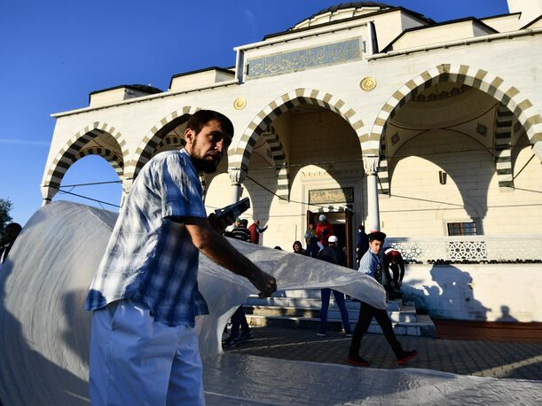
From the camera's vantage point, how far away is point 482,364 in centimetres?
326

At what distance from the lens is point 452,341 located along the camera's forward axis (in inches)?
179

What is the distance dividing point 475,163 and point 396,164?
240 cm

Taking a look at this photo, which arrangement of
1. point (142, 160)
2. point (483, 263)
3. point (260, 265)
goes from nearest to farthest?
point (260, 265) < point (483, 263) < point (142, 160)

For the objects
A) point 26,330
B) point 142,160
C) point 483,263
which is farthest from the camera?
point 142,160

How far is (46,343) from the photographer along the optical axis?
5.02 ft

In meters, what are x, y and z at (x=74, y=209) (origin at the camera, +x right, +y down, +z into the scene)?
(-0.98, 0.03, 1.69)

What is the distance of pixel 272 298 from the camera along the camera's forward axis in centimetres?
688

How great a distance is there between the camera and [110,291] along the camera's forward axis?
3.45 feet

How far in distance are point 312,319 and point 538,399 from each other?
3.71 m

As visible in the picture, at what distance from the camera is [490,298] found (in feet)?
21.0

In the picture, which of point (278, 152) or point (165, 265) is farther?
point (278, 152)

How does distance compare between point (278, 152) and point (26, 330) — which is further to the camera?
point (278, 152)

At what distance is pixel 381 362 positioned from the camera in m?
3.40

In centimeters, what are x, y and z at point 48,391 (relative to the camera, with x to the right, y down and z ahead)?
(-100, 85, 152)

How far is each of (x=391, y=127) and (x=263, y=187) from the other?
16.4 feet

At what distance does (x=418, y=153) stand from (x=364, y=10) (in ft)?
25.5

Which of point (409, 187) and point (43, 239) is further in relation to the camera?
point (409, 187)

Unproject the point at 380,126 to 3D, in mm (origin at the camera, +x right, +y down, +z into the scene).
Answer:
(2791, -1940, 7965)

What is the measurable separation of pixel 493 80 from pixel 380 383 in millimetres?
7807

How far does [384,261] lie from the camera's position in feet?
21.2

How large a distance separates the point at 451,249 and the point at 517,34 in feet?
17.8

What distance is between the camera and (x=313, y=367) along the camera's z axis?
3.07m
